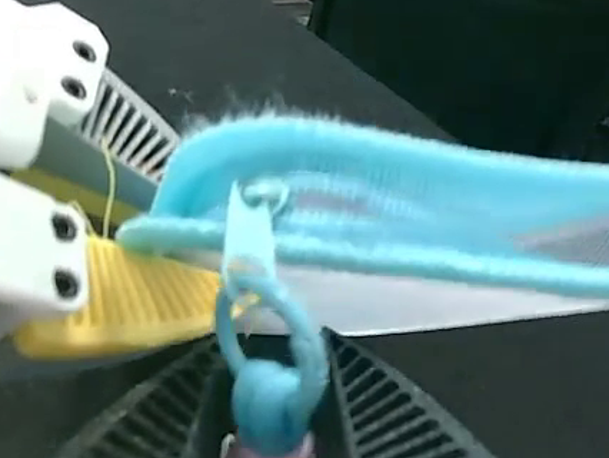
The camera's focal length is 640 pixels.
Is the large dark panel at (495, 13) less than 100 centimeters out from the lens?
Yes
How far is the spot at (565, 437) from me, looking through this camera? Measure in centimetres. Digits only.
30.3
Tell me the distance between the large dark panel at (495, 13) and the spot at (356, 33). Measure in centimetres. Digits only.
18.8
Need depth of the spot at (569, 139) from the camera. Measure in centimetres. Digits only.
76.1
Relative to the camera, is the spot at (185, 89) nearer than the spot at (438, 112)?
Yes
